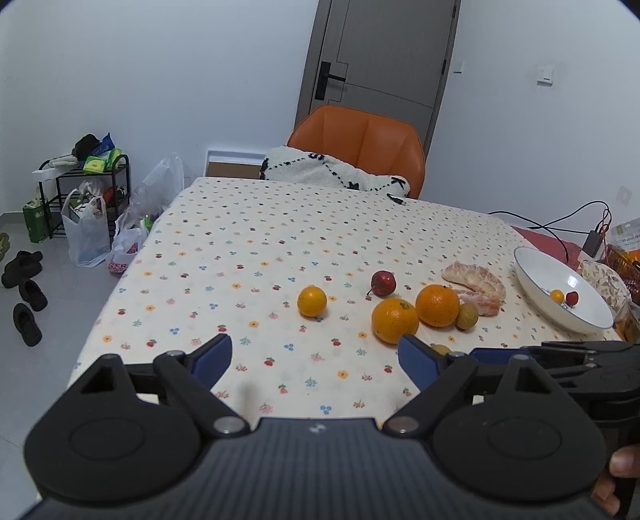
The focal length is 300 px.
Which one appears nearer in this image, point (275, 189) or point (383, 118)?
point (275, 189)

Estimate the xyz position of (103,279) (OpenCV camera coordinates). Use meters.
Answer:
(-1.132, 0.067, 1.285)

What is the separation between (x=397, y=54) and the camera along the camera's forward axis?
1421 millimetres

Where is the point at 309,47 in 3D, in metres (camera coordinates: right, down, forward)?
(-0.042, -1.240, 1.340)

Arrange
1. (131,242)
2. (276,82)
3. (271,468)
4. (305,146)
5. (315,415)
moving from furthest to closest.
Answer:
(276,82) → (131,242) → (305,146) → (315,415) → (271,468)

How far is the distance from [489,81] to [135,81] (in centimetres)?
199.0

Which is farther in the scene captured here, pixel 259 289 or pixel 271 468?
pixel 259 289

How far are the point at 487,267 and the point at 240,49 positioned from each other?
165.5 centimetres

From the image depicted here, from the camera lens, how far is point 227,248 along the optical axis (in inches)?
12.63

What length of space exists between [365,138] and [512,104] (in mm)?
831

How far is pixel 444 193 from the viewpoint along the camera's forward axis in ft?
5.383

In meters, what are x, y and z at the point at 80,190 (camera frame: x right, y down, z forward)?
(-1.399, -0.456, 1.304)

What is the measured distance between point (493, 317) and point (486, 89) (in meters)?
1.523

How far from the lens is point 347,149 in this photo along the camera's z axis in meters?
1.003

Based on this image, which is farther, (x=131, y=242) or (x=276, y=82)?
(x=276, y=82)

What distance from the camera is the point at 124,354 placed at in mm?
175

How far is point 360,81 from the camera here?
1500 millimetres

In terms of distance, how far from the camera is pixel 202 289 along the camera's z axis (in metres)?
0.255

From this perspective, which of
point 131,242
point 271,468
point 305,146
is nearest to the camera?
point 271,468

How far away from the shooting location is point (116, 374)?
7.2cm

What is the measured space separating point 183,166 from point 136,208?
1.230ft

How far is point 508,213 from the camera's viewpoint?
1143 millimetres

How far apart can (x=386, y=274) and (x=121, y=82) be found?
1.891 m
